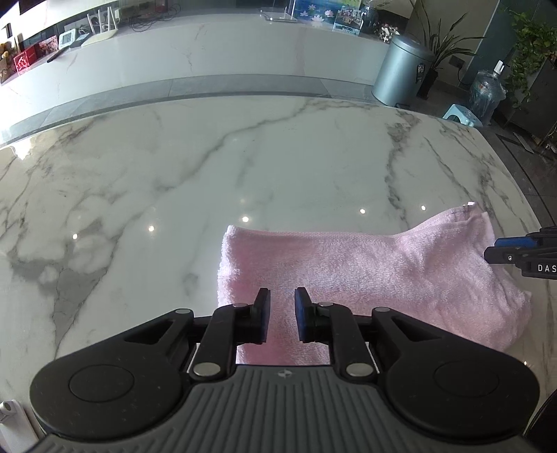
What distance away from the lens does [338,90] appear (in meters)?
1.249

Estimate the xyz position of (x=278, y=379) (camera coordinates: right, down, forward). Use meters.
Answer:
(-0.001, 0.037, 0.058)

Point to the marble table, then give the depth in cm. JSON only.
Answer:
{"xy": [243, 167], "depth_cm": 27.7}

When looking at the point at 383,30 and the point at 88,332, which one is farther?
the point at 383,30

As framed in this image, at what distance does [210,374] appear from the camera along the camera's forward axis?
5.9 cm

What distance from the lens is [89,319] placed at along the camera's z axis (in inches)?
6.60

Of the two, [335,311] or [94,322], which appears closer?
[335,311]

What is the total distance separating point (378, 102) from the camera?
4.145ft

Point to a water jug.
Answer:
(485, 94)

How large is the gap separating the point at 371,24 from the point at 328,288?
1622 mm

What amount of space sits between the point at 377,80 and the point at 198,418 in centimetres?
160.0

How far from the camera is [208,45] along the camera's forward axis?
1005 mm

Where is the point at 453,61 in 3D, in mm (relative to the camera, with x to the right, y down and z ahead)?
(1393, -1398, 1437)

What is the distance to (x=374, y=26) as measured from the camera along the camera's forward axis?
3.661 feet

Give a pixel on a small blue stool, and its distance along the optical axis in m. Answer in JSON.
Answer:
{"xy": [461, 115], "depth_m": 1.173}

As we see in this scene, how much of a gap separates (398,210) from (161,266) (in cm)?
25.6

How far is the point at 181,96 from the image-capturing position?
1028mm

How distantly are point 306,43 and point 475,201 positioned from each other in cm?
122.0

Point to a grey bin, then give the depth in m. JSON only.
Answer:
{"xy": [400, 75], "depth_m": 1.084}

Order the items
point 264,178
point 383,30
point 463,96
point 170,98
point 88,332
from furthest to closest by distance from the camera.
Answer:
1. point 463,96
2. point 383,30
3. point 170,98
4. point 264,178
5. point 88,332

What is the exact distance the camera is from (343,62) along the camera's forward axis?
1.212 metres

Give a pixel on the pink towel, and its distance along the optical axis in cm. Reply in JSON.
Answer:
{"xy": [365, 278], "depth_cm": 19.9}
